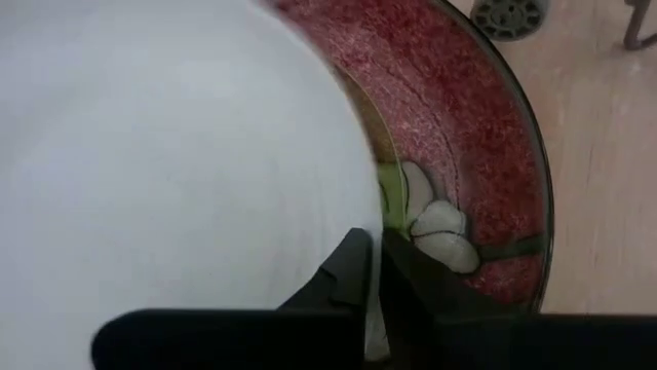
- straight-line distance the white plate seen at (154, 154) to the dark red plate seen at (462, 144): 131 millimeters
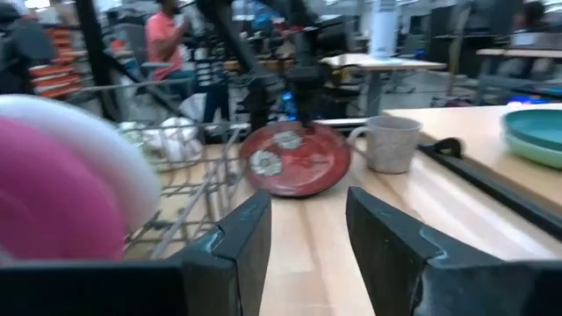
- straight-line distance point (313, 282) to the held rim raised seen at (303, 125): 343 millimeters
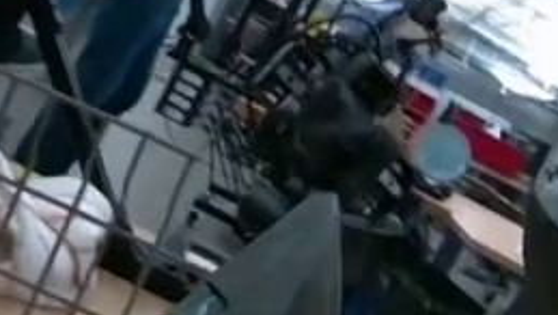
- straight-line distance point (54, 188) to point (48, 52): 181 millimeters
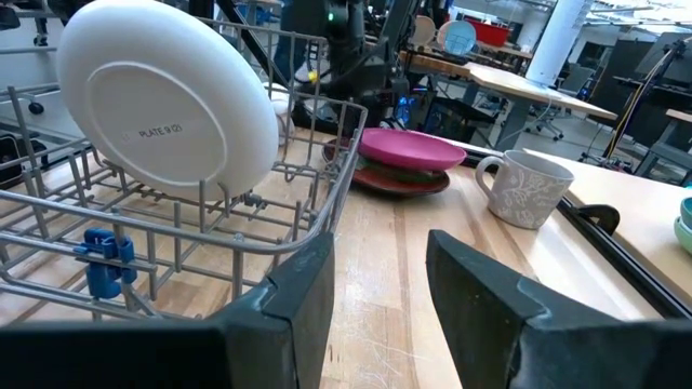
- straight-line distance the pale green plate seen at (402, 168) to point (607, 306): 296 millimeters
